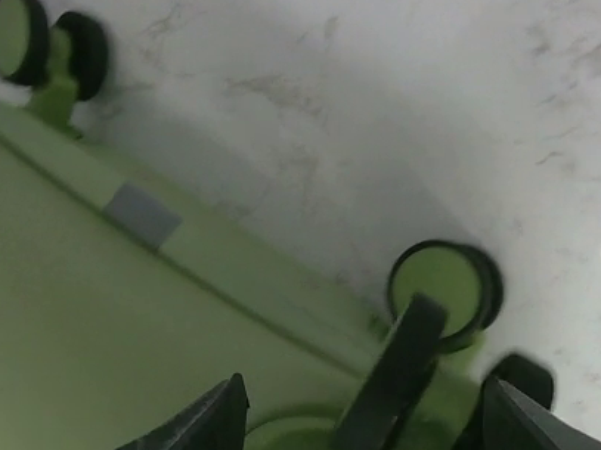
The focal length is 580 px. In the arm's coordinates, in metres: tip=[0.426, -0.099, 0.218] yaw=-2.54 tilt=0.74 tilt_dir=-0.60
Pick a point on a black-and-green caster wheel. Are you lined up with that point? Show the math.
Black-and-green caster wheel: at (16, 43)
Spot straight below the gripper: (389, 366)
Error right in the picture ≈ -0.257 m
Error up in the picture ≈ 0.140 m
Picture right, in the arm's axes = (cos(yaw), sin(yaw)) = (cos(-2.54), sin(-2.54)) = (-0.824, -0.566)
Picture up, in the arm's axes = (-sin(yaw), cos(yaw)) = (0.566, -0.824)
Move = error right × picture right + error up × picture up = -0.257 × (-0.824, -0.566) + 0.140 × (0.566, -0.824) = (0.291, 0.030) m
Target = tip + move = (0.426, -0.099) + (0.291, 0.030) = (0.717, -0.069) m
Distance to move = √(0.291² + 0.030²) = 0.293 m
Lined up (within 0.02 m)? 0.293 ≥ 0.02, so no
